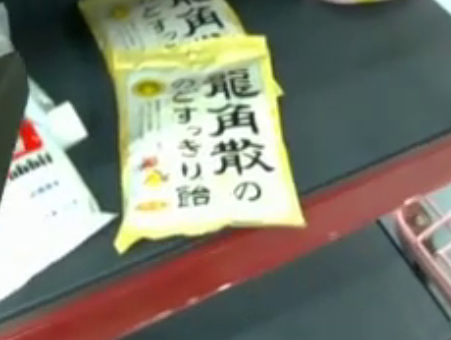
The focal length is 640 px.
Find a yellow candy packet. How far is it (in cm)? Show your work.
Location: (202, 154)
Endpoints: (121, 151), (282, 128)
Size in pixels = √((282 - 121)² + (151 - 128)²) = 163 px
True size ≈ 12.3 cm
Depth = focal length · true size / size in pixels = 640 · 12.3 / 163 = 48.3 cm
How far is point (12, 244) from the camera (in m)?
0.433
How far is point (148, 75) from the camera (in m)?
0.535
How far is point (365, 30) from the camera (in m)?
0.606
